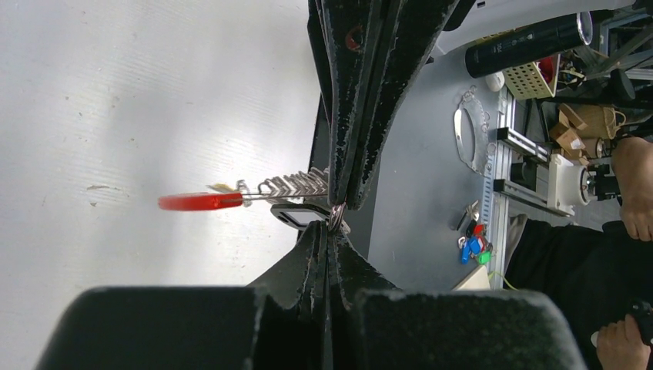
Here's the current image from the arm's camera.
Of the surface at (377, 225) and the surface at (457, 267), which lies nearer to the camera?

The surface at (377, 225)

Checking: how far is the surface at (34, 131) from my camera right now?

Around 29.3 centimeters

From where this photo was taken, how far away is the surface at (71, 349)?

Around 3.0 centimeters

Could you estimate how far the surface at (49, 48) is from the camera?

Around 30.1 centimeters

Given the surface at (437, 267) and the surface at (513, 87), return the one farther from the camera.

The surface at (513, 87)

